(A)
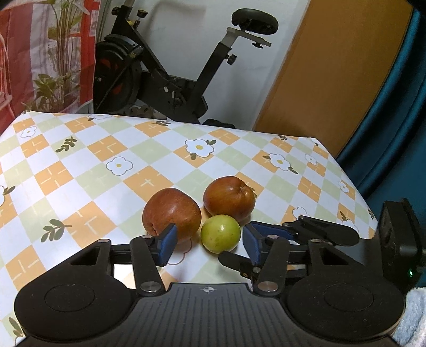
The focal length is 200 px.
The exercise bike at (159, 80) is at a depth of 712 mm.
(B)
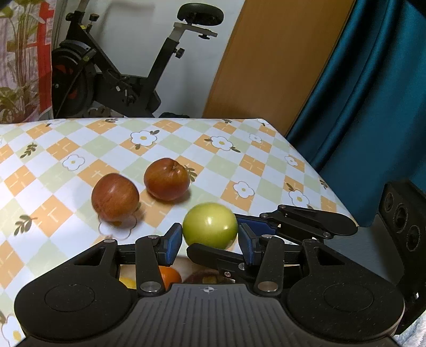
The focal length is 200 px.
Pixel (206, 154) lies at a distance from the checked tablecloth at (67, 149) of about 279 mm.
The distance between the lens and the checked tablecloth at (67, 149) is 291 mm.
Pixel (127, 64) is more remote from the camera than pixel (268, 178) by 618 mm.
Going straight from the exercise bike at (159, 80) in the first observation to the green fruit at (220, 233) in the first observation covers 714 mm.
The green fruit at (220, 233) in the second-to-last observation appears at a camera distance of 210 mm.
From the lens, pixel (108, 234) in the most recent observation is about 227 mm away.
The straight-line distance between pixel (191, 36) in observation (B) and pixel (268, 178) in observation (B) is 955 mm.
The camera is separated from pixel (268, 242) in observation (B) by 95 mm.
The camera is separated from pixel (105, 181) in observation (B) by 215 mm.
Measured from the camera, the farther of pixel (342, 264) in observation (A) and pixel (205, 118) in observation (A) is pixel (205, 118) in observation (A).
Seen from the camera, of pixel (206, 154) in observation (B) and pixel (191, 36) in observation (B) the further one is pixel (191, 36) in observation (B).
